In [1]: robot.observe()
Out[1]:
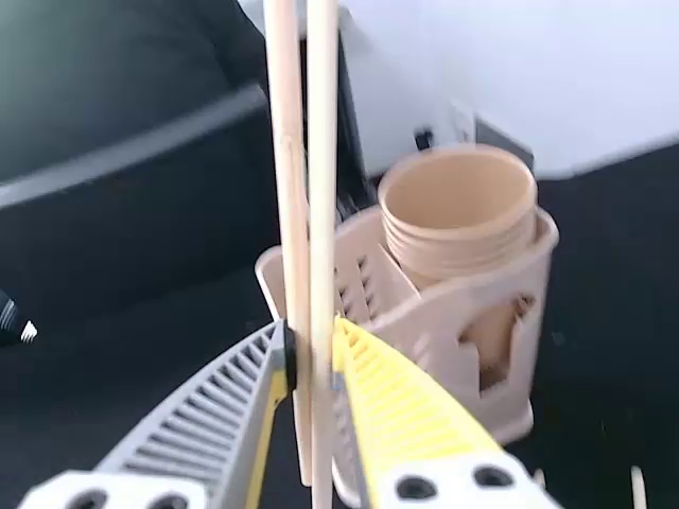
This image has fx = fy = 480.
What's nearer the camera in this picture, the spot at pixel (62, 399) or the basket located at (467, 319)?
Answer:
the basket located at (467, 319)
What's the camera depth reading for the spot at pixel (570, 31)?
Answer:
~106.5 cm
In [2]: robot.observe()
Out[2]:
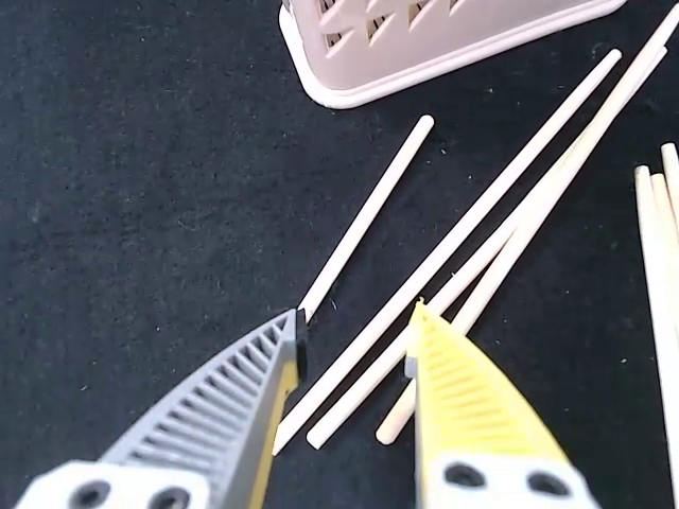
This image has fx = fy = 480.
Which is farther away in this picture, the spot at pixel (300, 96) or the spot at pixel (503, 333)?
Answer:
the spot at pixel (300, 96)
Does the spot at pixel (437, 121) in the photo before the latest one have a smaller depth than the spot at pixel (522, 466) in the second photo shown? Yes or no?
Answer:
no
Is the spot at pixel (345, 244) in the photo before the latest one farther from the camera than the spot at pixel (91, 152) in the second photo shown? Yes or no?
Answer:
yes
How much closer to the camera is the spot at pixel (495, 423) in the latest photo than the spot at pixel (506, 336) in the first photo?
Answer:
18.4 cm
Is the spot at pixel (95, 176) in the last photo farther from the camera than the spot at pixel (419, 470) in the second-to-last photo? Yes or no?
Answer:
yes
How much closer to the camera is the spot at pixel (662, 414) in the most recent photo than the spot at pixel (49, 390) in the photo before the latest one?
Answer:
29.7 cm
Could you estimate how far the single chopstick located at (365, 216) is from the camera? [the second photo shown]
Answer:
~17.6 cm
